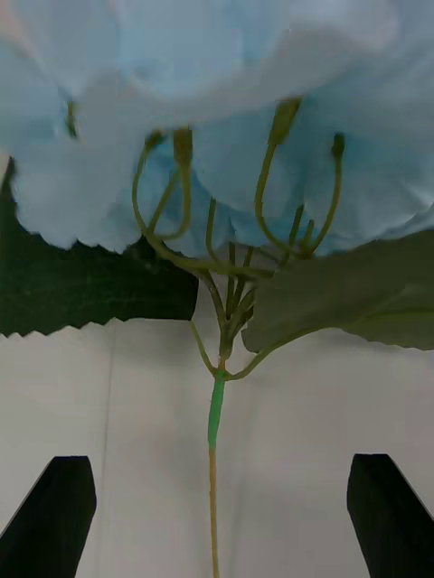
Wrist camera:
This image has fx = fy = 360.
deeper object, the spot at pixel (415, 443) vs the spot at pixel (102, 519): The spot at pixel (102, 519).
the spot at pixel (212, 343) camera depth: 15.1 cm.
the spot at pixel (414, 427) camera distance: 15.1 cm.
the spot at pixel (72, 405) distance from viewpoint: 16.7 cm.
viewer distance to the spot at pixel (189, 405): 16.0 cm.
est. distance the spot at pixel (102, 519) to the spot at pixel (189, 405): 8.5 cm.
